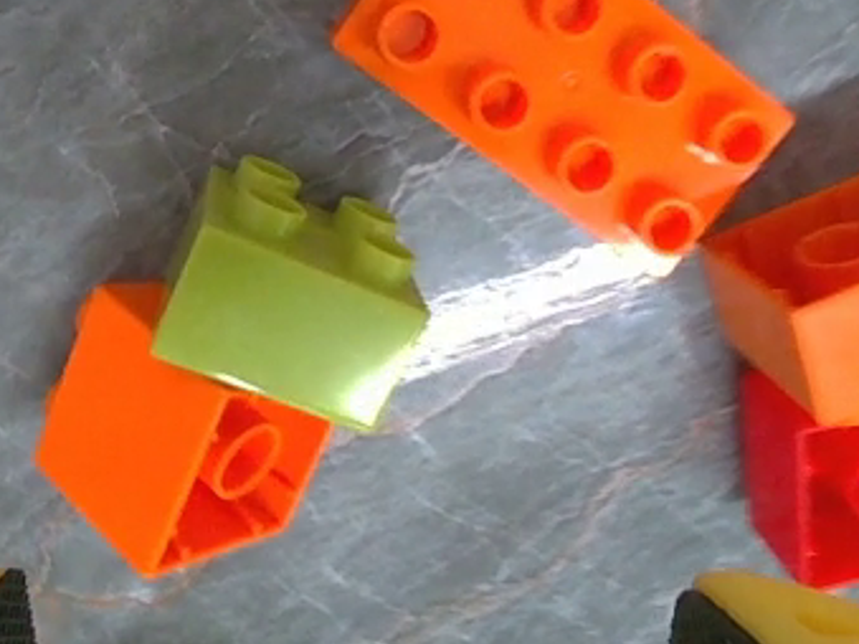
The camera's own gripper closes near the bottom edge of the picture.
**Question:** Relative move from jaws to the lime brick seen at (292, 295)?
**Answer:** 0.007 metres left, 0.012 metres up, 0.041 metres forward

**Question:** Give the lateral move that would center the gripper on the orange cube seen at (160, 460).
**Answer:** 0.026 metres left

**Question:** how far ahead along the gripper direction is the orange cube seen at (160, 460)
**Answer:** 0.039 metres

